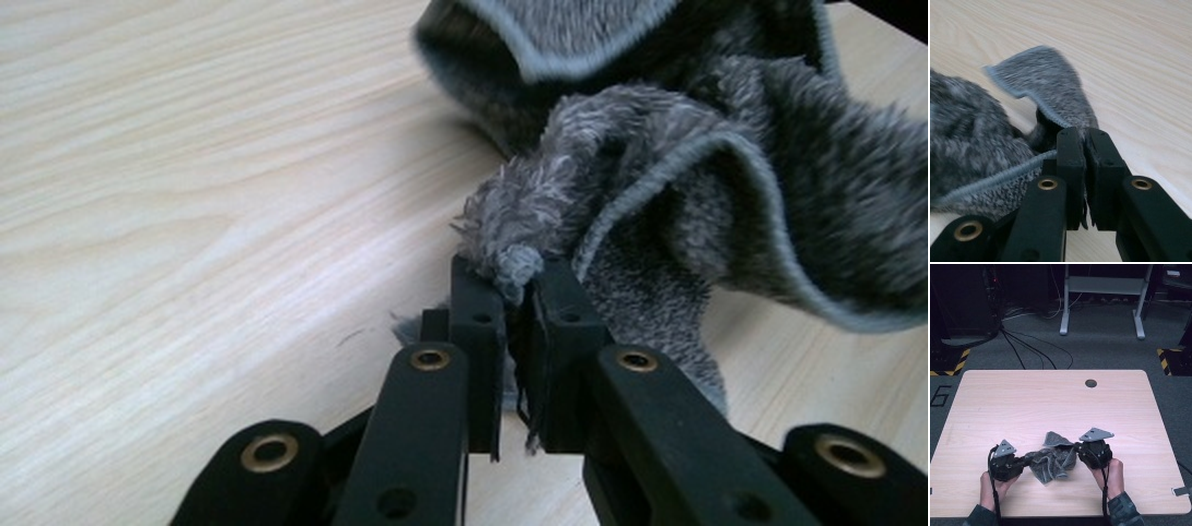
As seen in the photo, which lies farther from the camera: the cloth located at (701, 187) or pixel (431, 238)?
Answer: Pixel (431, 238) sits farther back.
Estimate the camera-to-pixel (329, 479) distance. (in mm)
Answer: Looks like 62 millimeters.
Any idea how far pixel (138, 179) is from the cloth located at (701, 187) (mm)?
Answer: The distance is about 174 millimeters.
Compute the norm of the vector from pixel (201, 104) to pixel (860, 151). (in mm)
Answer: approx 216 millimeters
